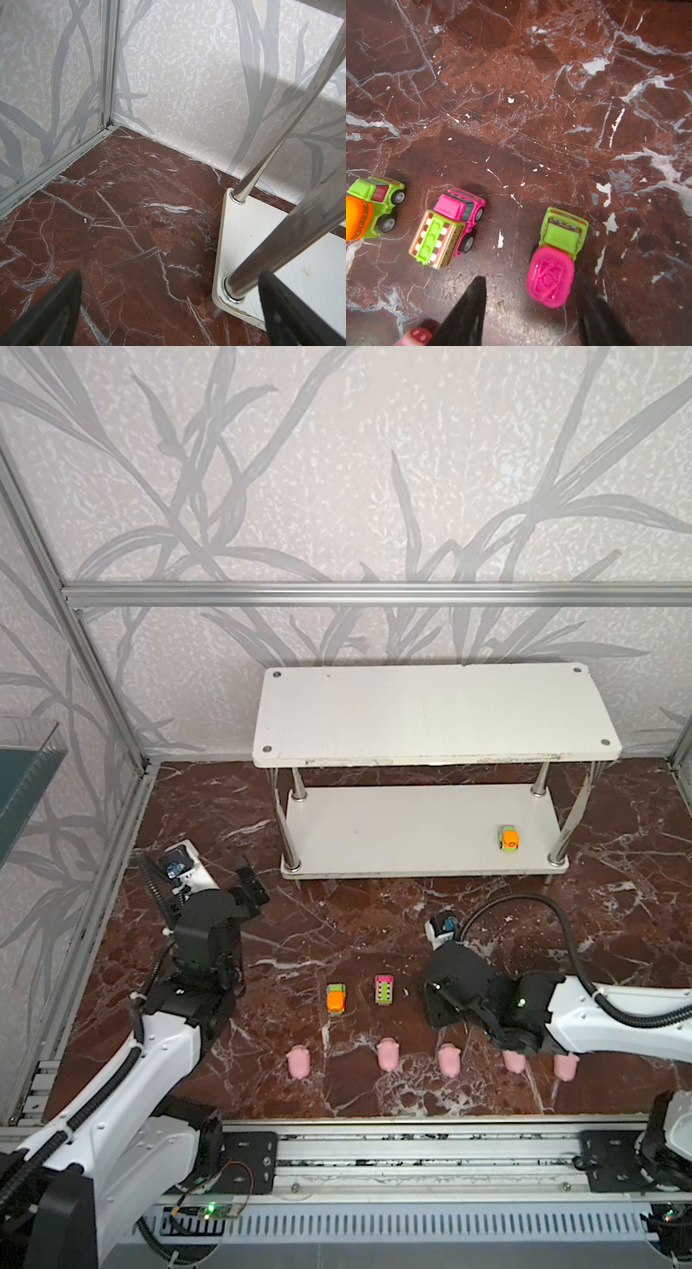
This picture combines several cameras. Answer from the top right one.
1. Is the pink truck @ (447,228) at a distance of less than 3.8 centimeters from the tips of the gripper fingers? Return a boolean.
False
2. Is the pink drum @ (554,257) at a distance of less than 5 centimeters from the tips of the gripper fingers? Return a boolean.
True
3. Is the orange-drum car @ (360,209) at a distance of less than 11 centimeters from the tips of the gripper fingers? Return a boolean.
False
